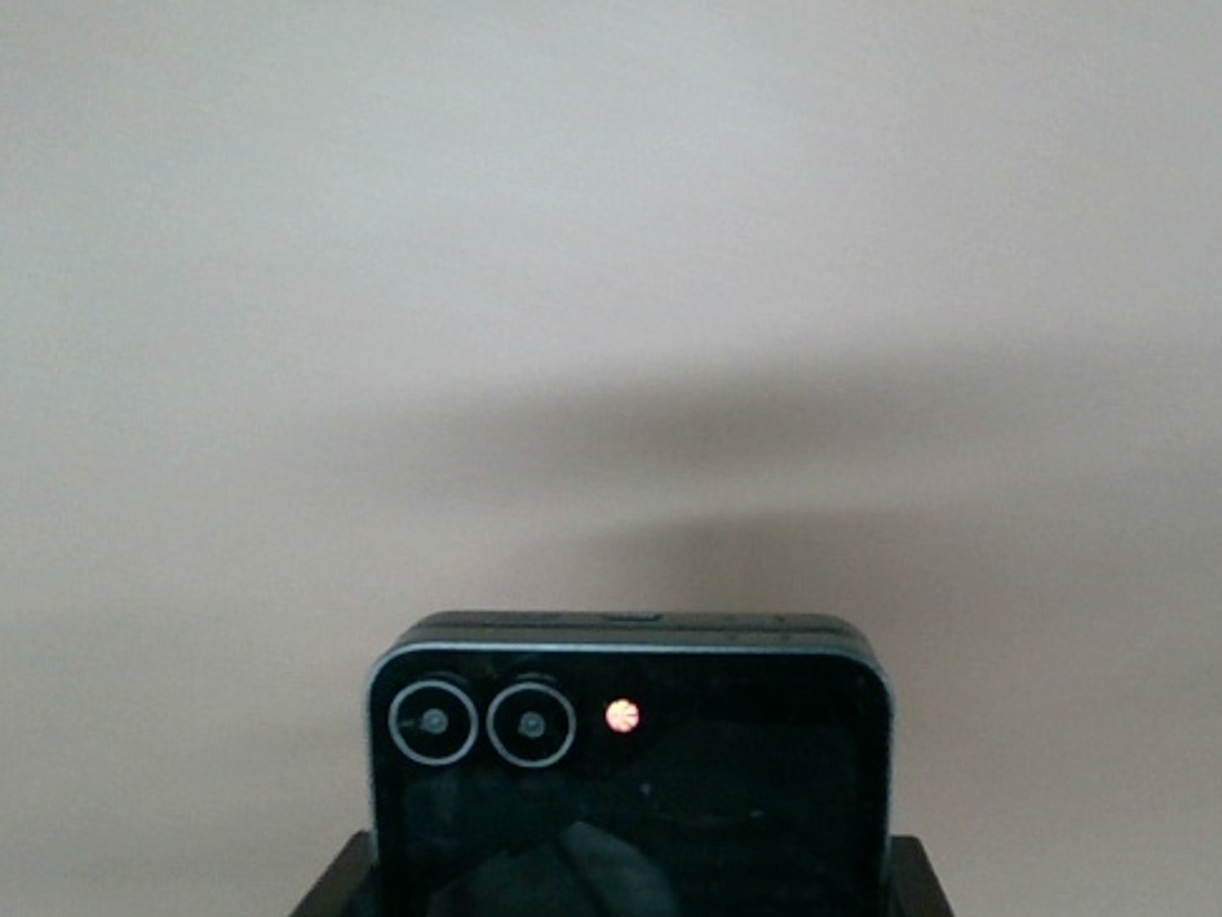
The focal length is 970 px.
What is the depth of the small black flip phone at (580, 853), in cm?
13.9
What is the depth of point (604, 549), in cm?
29.9
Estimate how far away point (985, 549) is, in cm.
30.4
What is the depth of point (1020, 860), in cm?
33.2
